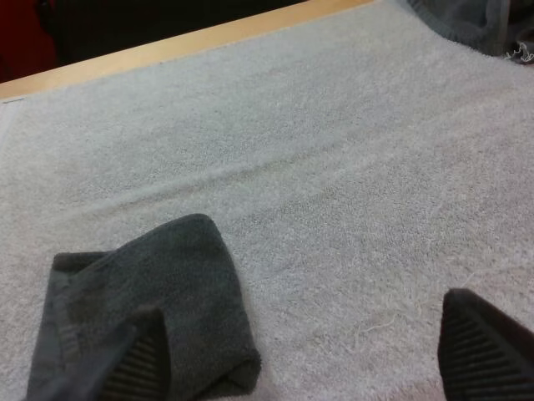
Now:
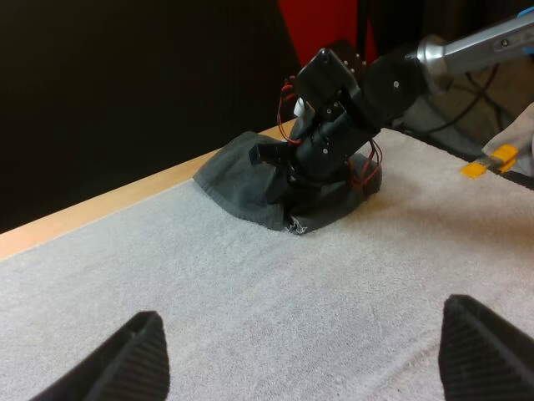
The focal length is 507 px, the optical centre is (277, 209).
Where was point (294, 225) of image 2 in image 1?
[519, 50]
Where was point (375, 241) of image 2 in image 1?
out of view
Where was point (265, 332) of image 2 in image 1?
[461, 158]
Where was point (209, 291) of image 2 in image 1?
[400, 109]
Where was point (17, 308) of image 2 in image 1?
[203, 96]
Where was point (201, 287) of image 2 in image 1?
[391, 103]
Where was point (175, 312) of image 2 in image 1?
[359, 122]
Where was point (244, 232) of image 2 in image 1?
[452, 54]
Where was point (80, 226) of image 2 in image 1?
[271, 31]
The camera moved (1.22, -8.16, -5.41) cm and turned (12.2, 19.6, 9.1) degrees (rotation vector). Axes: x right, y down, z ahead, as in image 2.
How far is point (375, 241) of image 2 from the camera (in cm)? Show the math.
In image 1: out of view, so can't triangulate
Depth: about 64.0 cm
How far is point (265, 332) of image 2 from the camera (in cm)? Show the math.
In image 1: (461, 158)
Lens distortion: small
With the camera's turn undone = (461, 158) rotated by (-12.2, -19.6, -9.1) degrees = (279, 253)
Disparity in y = 253 - 332 = -79 px
Pixels from centre = 253 - 209 = 44 px
Depth = (focal length * move down - pixels from centre * move ahead) / disparity = (507 * (-8.16) - 44 * (-5.41)) / (-79) = (-4137.12 - (-238.04)) / (-79) = -3899.08 / (-79) = 49.4 cm
